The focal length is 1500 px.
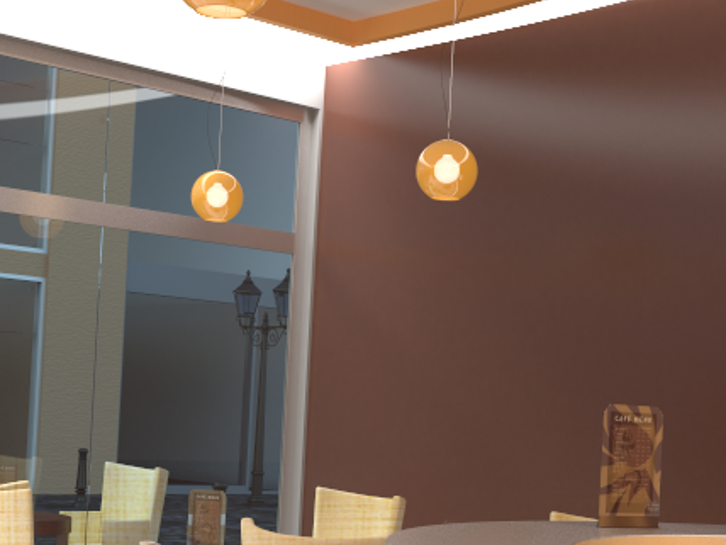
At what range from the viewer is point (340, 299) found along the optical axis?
10.1m

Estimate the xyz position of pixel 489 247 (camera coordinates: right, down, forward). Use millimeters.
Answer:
(763, -149, 9139)

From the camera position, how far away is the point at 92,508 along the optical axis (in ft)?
29.9

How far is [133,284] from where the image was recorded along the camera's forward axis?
937 cm

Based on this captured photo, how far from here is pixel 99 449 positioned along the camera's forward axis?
915cm

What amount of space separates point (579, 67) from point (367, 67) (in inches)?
73.0

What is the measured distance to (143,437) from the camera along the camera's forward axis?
30.8ft

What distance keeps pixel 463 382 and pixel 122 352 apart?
2.12m

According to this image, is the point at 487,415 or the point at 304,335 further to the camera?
the point at 304,335

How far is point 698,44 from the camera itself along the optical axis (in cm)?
802

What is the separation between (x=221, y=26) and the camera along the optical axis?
982 cm

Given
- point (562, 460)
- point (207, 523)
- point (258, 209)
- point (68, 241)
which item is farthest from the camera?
point (258, 209)

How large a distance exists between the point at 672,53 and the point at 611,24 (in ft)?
1.72

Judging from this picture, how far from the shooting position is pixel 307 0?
958cm

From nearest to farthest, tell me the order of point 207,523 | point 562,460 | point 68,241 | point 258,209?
point 207,523 < point 562,460 < point 68,241 < point 258,209

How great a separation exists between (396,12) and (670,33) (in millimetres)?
2129

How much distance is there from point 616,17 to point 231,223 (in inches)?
113

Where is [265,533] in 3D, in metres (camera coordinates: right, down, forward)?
(-0.36, 0.96, 5.47)

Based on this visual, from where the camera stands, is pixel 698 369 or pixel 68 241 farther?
pixel 68 241

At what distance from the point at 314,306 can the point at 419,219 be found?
1104 mm

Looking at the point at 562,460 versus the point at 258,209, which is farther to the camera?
the point at 258,209

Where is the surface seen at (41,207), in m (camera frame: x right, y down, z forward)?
(-1.90, -0.38, 8.93)

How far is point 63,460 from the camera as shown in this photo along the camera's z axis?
897cm
